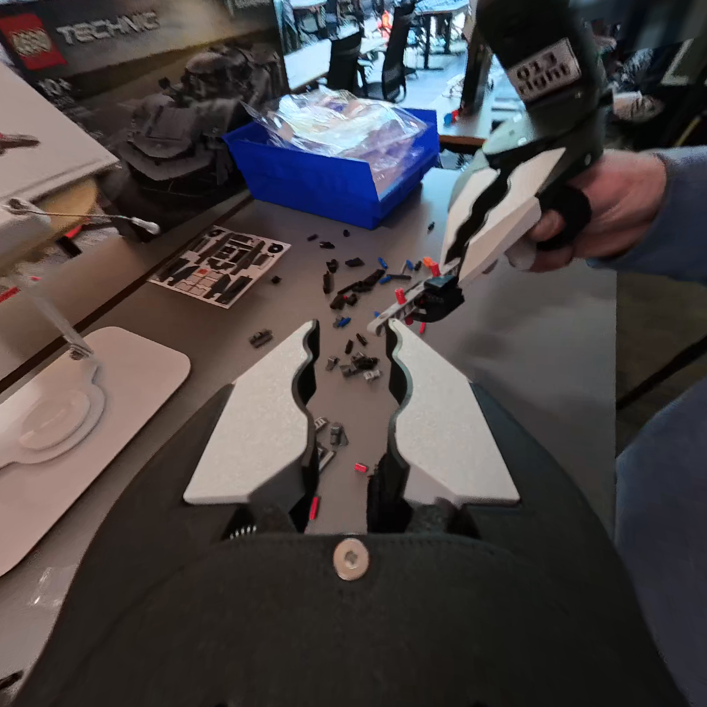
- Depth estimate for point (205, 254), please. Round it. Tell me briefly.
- From where the picture was taken, point (205, 254) is about 46 cm away.
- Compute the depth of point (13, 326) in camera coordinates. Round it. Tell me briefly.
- Point (13, 326) is at a depth of 40 cm.
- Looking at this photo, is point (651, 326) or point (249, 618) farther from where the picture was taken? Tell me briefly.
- Comparing how far point (651, 326) and point (249, 618) are from the camera, the farther is point (651, 326).
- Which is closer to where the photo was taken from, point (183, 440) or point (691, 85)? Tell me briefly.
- Looking at point (183, 440) and point (691, 85), the camera sits closer to point (183, 440).
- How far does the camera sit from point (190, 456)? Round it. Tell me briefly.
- From the viewpoint of this photo, point (190, 456) is 7 cm away.
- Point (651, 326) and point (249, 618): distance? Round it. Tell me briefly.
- The straight-line distance between point (651, 326) and point (249, 618) is 208 cm.
